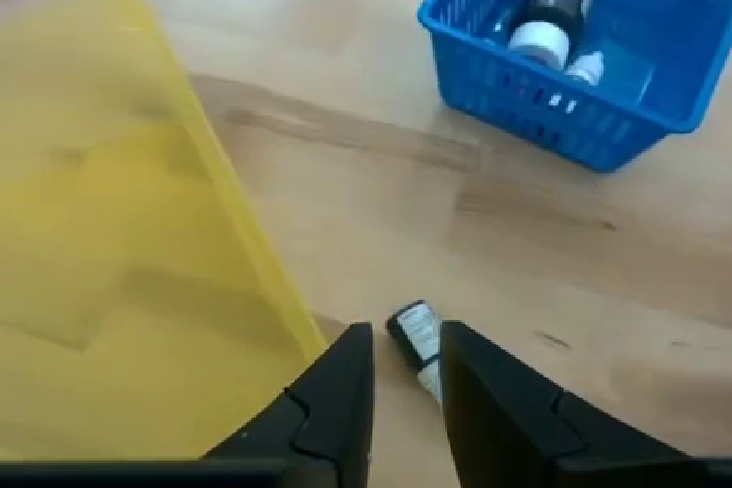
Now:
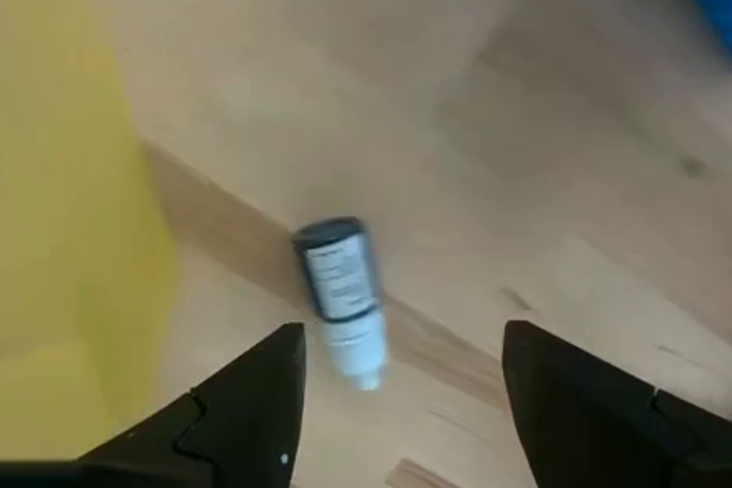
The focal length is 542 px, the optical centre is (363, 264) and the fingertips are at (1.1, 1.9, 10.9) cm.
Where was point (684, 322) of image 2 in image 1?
[678, 319]
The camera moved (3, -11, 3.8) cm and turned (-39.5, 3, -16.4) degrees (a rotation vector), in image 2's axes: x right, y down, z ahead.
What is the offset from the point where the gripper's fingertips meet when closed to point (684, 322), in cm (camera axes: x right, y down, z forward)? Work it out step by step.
Same point in image 1: (678, 319)
Lens distortion: small
Without the rotation = (678, 319) rotated by (39.5, -3, 16.4) degrees = (703, 17)
Shift in y = 17 - 322 = -305 px
Pixels from centre = 17 - 264 = -247 px
Depth = (focal length * move down - pixels from centre * move ahead) / shift = (542 * (-11) - (-247) * 3.8) / (-305) = (-5962 - (-938.6)) / (-305) = -5023.4 / (-305) = 16.5 cm
Right of the camera = (x - centre x) * depth / focal length = (684 - 363) * 16.5 / 542 = 9.8 cm
Down from the camera = (y - centre y) * depth / focal length = (322 - 264) * 16.5 / 542 = 1.8 cm
From the fingertips = (right, down, depth) - fingertips = (9.8, 1.8, 16.5) - (1.1, 1.9, 10.9) = (8.7, -0.1, 5.6) cm
Would the fingertips close on that exact spot? no
